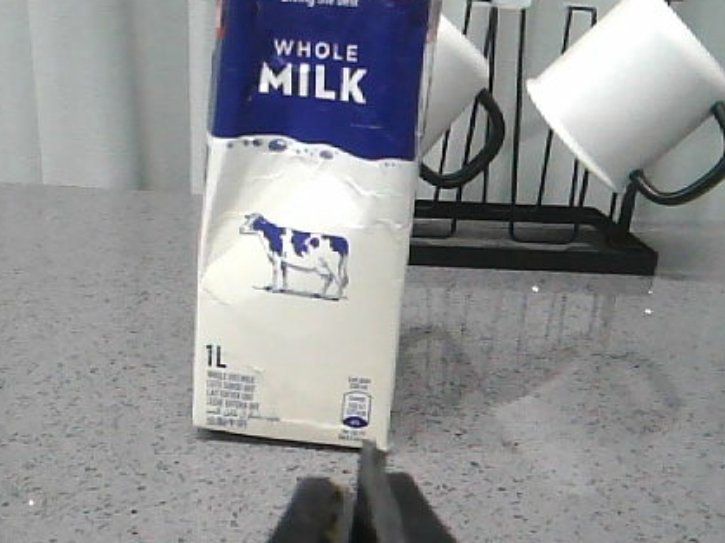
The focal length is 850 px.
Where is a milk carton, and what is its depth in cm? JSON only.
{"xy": [311, 167], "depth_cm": 28.2}
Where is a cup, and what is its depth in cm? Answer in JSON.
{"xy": [635, 85], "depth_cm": 48.8}
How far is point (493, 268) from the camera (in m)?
0.560
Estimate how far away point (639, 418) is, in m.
0.365
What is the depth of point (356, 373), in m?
0.306
